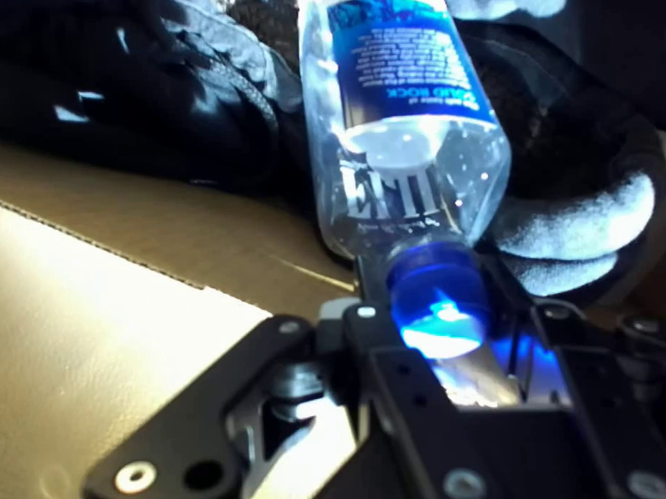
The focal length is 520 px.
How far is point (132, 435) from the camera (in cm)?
8.7
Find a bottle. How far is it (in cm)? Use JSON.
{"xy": [410, 149], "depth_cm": 16.6}
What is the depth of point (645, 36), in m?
0.211
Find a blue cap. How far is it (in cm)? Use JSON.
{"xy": [438, 296], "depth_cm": 14.1}
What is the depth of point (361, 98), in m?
0.172
